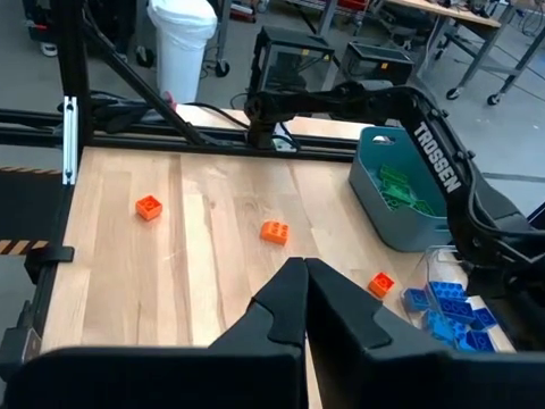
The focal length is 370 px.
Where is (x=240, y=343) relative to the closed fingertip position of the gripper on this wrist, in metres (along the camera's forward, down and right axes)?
(-0.050, 0.003, -0.016)

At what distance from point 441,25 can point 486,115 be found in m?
0.941

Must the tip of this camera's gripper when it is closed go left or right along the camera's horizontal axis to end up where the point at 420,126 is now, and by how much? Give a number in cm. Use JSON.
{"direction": "right", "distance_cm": 17.1}

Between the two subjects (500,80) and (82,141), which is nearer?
(82,141)

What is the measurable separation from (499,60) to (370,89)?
14.199 feet

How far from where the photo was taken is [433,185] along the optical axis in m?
0.807

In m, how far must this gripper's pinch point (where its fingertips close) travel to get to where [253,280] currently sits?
0.493

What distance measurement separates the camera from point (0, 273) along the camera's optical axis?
1.351 metres

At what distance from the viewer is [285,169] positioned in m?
0.814

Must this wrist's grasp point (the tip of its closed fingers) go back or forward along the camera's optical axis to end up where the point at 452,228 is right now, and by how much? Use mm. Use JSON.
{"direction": "forward", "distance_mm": 312}

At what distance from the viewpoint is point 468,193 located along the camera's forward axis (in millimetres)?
409

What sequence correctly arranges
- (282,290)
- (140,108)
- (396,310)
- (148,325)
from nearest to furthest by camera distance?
(282,290)
(148,325)
(396,310)
(140,108)

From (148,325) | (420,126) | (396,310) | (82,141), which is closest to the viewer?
(420,126)

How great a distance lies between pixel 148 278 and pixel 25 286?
1.096 metres

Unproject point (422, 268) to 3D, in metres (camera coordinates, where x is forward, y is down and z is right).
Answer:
(0.694, 0.121, 0.284)

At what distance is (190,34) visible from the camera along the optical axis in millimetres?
1983

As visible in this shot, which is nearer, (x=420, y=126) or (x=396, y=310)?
(x=420, y=126)

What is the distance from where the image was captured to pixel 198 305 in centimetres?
53.5

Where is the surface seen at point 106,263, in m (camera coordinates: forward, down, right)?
(0.545, 0.087, -0.247)

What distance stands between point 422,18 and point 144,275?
3806 mm

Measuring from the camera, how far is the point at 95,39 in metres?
0.589

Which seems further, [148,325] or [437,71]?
[437,71]

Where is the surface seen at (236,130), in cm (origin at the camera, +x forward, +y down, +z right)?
(84.5, -17.0, -8.2)

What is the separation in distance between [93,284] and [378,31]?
13.801 feet

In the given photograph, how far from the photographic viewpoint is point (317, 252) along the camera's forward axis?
664mm

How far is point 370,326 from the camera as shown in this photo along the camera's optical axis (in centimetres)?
6.5

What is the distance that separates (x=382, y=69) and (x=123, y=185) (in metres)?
2.255
